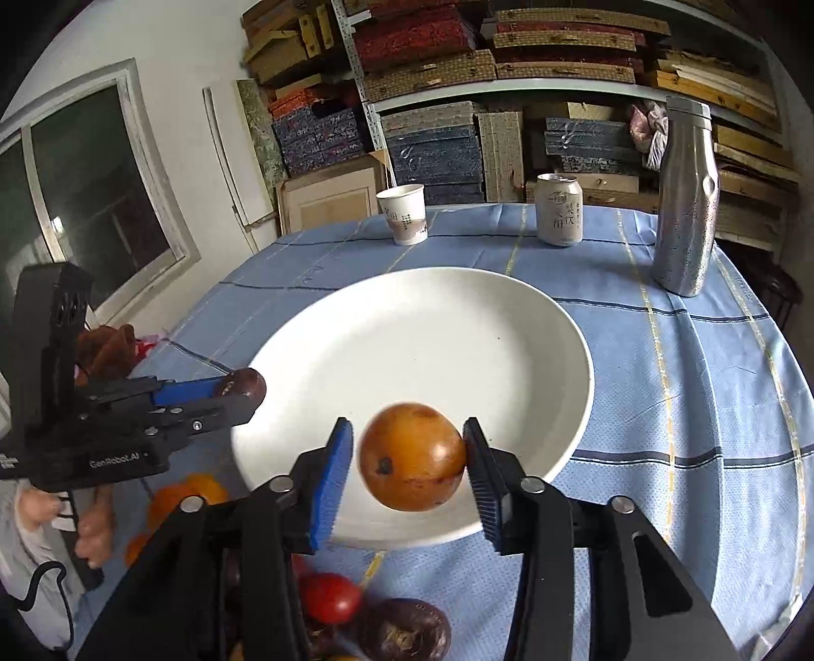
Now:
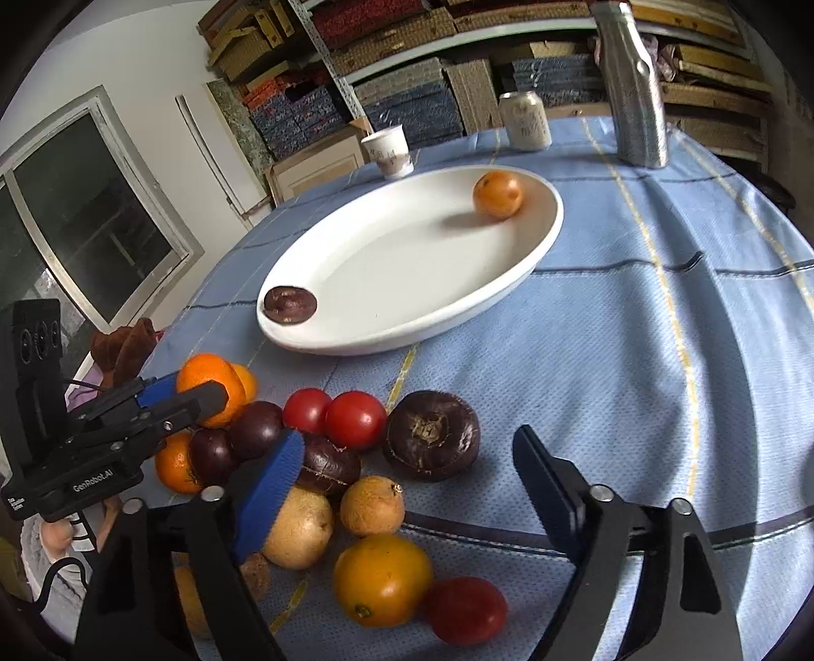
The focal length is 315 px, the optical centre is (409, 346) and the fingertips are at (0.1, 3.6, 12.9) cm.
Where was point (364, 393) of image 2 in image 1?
[340, 577]
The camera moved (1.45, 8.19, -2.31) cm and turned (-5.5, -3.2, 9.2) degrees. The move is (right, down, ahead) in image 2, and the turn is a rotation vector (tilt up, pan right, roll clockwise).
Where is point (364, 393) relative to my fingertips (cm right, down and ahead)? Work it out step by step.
Match in image 1: (340, 577)
Lens distortion: too large to triangulate
Estimated depth ≈ 15.3 cm
Right of the camera = (x − centre x) × depth / focal length = (364 − 409) × 15.3 / 315 = -2.2 cm
Down from the camera = (y − centre y) × depth / focal length = (393 − 346) × 15.3 / 315 = 2.3 cm
Offset = (right, down, depth) − fingertips = (-2.2, 2.3, 15.3) − (0.1, 3.6, 12.9) = (-2.3, -1.3, 2.4) cm
Between the fingers? no
